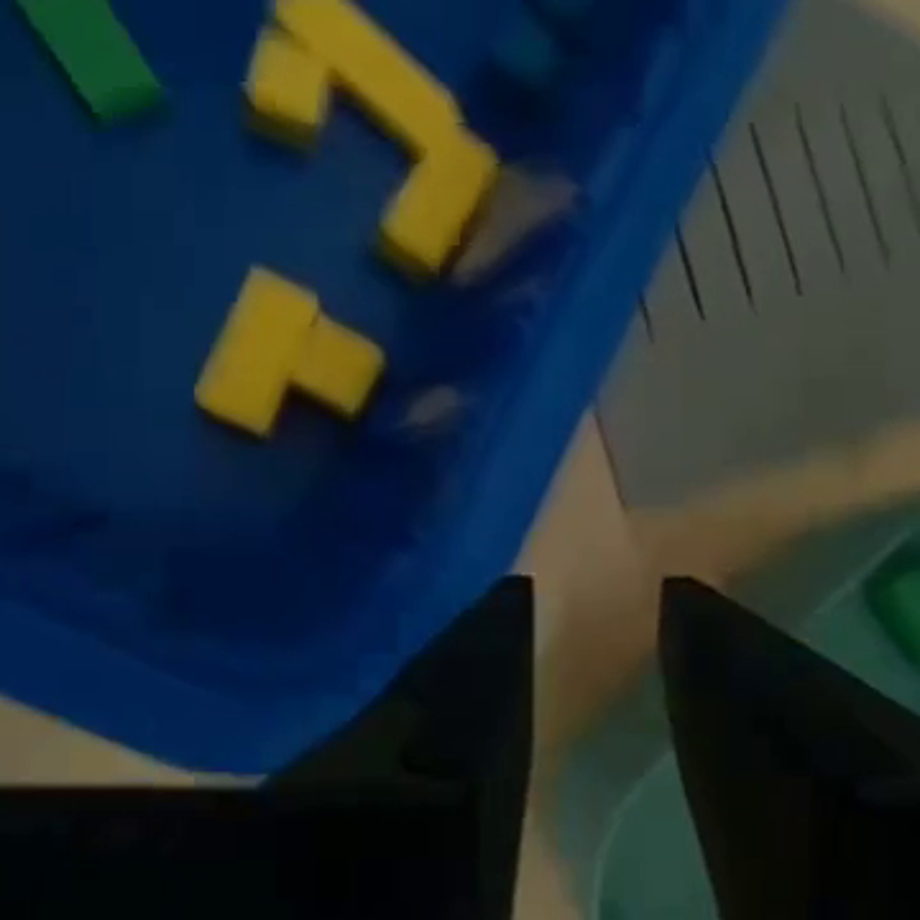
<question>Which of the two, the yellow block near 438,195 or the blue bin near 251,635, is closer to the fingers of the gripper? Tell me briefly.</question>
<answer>The nearer one: the blue bin.</answer>
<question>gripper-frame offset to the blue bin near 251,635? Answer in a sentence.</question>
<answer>Move 0.070 m left, 0.041 m down and 0.060 m forward.</answer>
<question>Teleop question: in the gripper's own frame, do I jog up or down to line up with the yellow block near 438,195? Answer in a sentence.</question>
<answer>Shift up.</answer>
